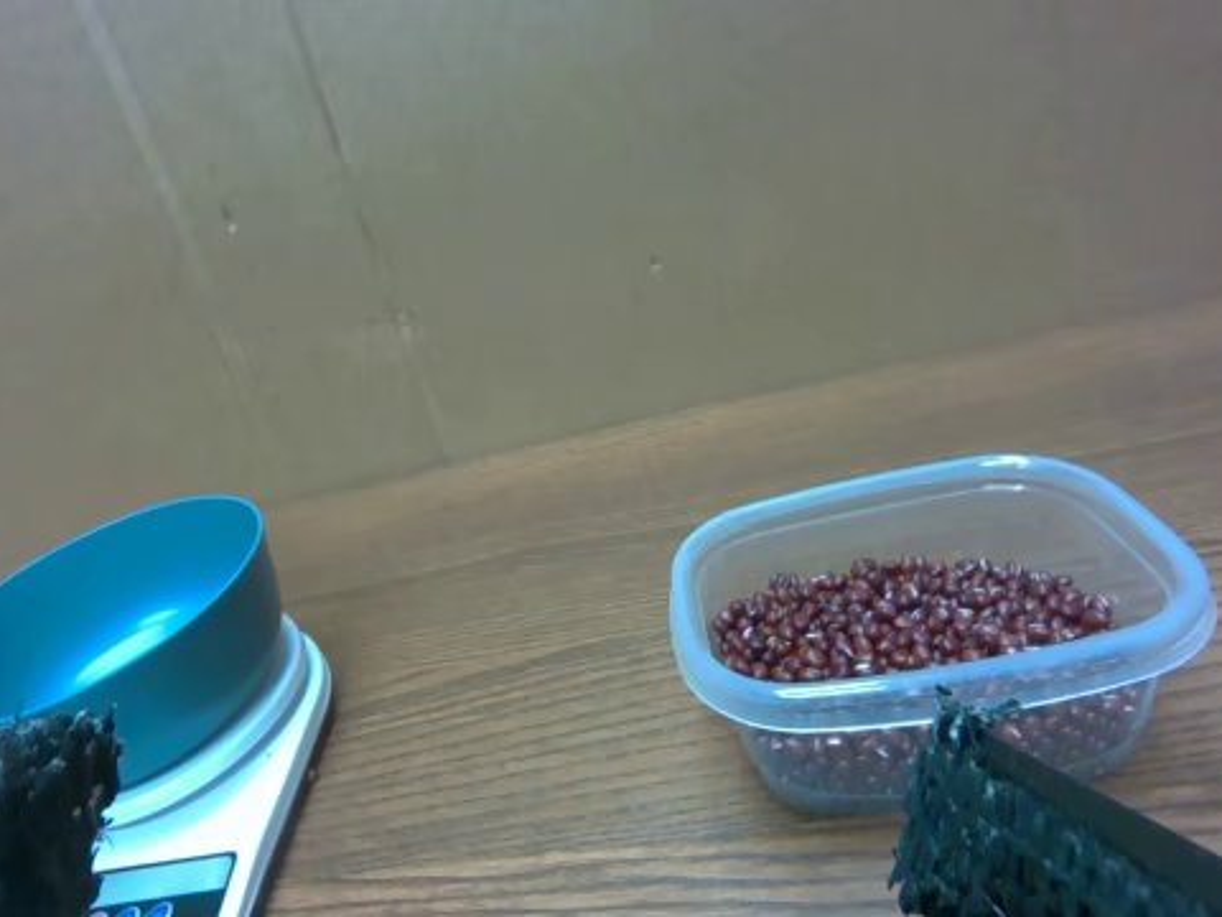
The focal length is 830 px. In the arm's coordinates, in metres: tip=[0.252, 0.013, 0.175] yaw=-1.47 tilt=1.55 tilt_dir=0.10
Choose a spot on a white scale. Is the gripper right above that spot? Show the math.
White scale: pixel (187, 852)
Going straight down, the gripper lands: below the image
Error right in the image ≈ -0.187 m
Error up in the image ≈ 0.158 m
Image right, in the arm's axes = (cos(yaw), sin(yaw)) = (cos(-1.47), sin(-1.47)) = (0.101, -0.995)
Image up, in the arm's axes = (-sin(yaw), cos(yaw)) = (0.995, 0.101)
Move = error right × image right + error up × image up = -0.187 × (0.101, -0.995) + 0.158 × (0.995, 0.101) = (0.138, 0.202) m
New position = tip + move = (0.252, 0.013) + (0.138, 0.202) = (0.390, 0.215) m
Length of the move = √(0.138² + 0.202²) = 0.245 m
Lined up (within 0.02 m)? 0.245 ≥ 0.02, so no
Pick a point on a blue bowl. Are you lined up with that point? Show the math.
Blue bowl: pixel (131, 625)
Going straight down, the gripper lands: below the image
Error right in the image ≈ -0.261 m
Error up in the image ≈ 0.295 m
Image right, in the arm's axes = (cos(yaw), sin(yaw)) = (cos(-1.47), sin(-1.47)) = (0.101, -0.995)
Image up, in the arm's axes = (-sin(yaw), cos(yaw)) = (0.995, 0.101)
Move = error right × image right + error up × image up = -0.261 × (0.101, -0.995) + 0.295 × (0.995, 0.101) = (0.267, 0.289) m
New position = tip + move = (0.252, 0.013) + (0.267, 0.289) = (0.519, 0.302) m
Length of the move = √(0.267² + 0.289²) = 0.393 m
Lined up (within 0.02 m)? 0.393 ≥ 0.02, so no
